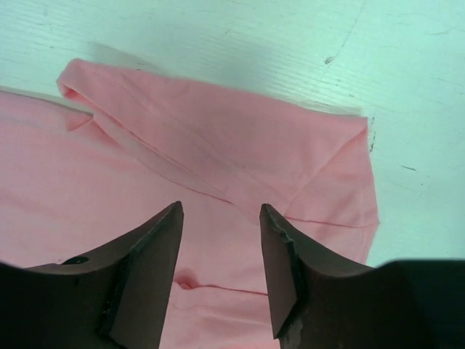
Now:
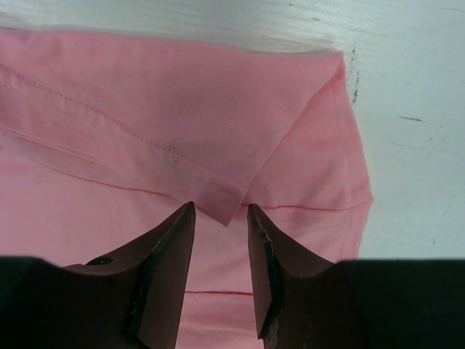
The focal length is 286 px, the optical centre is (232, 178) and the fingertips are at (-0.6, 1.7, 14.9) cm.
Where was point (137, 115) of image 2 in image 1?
[222, 140]
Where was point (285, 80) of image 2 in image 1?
[327, 130]
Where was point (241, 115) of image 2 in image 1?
[294, 149]
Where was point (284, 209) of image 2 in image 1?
[313, 223]
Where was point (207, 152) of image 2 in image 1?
[266, 172]
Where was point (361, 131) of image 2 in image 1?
[374, 172]
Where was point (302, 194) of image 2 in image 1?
[328, 213]
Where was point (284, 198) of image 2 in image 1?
[314, 215]
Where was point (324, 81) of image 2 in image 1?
[353, 134]
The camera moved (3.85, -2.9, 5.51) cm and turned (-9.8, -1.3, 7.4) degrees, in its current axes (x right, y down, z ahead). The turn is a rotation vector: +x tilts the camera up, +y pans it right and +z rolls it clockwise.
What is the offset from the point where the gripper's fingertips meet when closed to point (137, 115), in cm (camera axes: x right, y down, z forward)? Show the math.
In image 1: (222, 140)
Lens distortion: small
Corrected for the turn = (222, 140) rotated by (9.8, 1.3, -7.4) degrees = (220, 90)
Parallax in x = 220 - 137 = 83 px
Pixels from centre = 220 - 232 = -12 px
Depth = (focal length · move right - pixels from centre · move ahead) / parallax = (286 · 3.85 - (-12) · 5.51) / 83 = (1101.1 - (-66.12)) / 83 = 1167.22 / 83 = 14.1 cm
Right of the camera = (x - centre x) · depth / focal length = (137 - 232) · 14.1 / 286 = -4.7 cm
Down from the camera = (y - centre y) · depth / focal length = (115 - 178) · 14.1 / 286 = -3.1 cm
Offset = (right, down, depth) - fingertips = (-4.7, -3.1, 14.1) - (-0.6, 1.7, 14.9) = (-4.1, -4.8, -0.8) cm
Is that point where the fingertips would close? no
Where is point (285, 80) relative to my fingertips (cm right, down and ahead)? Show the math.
In image 1: (327, 130)
Lens distortion: small
Corrected for the turn = (327, 130) rotated by (9.8, 1.3, -7.4) degrees = (328, 64)
Parallax in x = 328 - 285 = 43 px
Pixels from centre = 328 - 232 = 96 px
Depth = (focal length · move right - pixels from centre · move ahead) / parallax = (286 · 3.85 - 96 · 5.51) / 43 = (1101.1 - 528.96) / 43 = 572.14 / 43 = 13.3 cm
Right of the camera = (x - centre x) · depth / focal length = (285 - 232) · 13.3 / 286 = 2.5 cm
Down from the camera = (y - centre y) · depth / focal length = (80 - 178) · 13.3 / 286 = -4.6 cm
Offset = (right, down, depth) - fingertips = (2.5, -4.6, 13.3) - (-0.6, 1.7, 14.9) = (3.1, -6.3, -1.6) cm
Is that point where the fingertips would close? no
